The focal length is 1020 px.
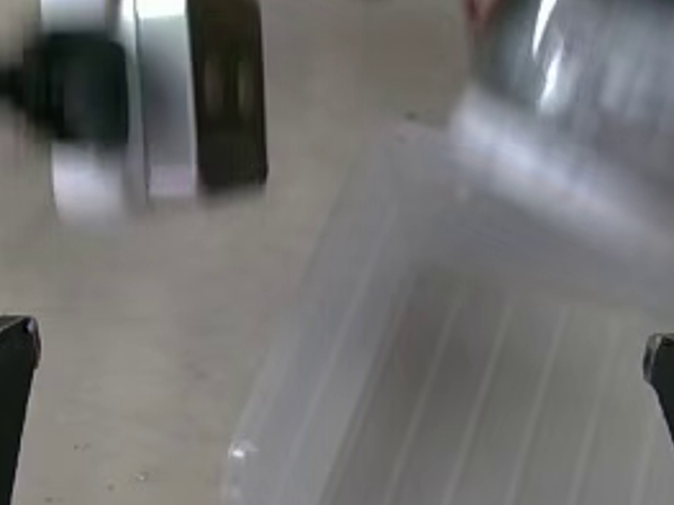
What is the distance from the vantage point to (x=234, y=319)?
276mm

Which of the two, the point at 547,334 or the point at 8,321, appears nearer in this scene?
the point at 8,321

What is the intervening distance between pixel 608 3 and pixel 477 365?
0.132m

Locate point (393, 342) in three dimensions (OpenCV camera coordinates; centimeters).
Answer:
(1.5, 2.4, 27.3)

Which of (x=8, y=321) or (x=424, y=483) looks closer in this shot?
(x=8, y=321)

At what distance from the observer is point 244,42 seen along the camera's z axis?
0.530ft

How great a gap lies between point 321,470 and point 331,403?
0.019 metres

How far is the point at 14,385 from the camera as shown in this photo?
0.304 ft

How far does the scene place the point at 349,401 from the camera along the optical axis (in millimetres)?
265

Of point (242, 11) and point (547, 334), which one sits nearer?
point (242, 11)

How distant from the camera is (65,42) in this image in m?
0.149

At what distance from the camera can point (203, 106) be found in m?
0.155

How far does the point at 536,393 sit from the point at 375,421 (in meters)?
0.042

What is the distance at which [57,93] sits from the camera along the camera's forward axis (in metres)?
0.149

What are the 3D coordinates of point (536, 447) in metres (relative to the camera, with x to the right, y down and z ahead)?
(0.049, 0.048, 0.254)

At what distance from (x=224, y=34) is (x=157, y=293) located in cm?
13.3

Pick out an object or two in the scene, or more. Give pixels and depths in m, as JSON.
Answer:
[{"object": "box", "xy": [539, 478], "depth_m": 0.250}]

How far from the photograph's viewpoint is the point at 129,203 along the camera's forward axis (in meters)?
0.159
